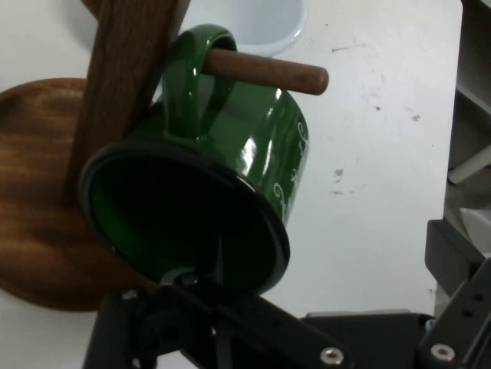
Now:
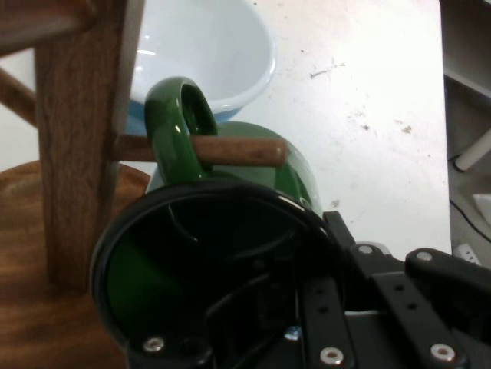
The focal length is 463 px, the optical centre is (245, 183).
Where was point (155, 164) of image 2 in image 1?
hidden
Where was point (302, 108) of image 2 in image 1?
hidden
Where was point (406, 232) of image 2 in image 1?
[401, 211]
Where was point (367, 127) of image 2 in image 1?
[378, 108]
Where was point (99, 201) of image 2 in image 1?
[138, 103]
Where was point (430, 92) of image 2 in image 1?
[442, 88]
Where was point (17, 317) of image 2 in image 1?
[30, 216]
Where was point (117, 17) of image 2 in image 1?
out of view
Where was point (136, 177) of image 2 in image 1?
hidden
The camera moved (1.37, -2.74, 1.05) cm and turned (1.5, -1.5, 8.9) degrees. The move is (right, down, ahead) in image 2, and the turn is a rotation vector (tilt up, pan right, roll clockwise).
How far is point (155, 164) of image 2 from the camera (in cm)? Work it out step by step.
Match in image 1: hidden, so can't triangulate
Estimated depth ~ 32.9 cm
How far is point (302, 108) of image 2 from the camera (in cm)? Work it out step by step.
Match in image 1: hidden, so can't triangulate
Estimated depth ~ 41.5 cm
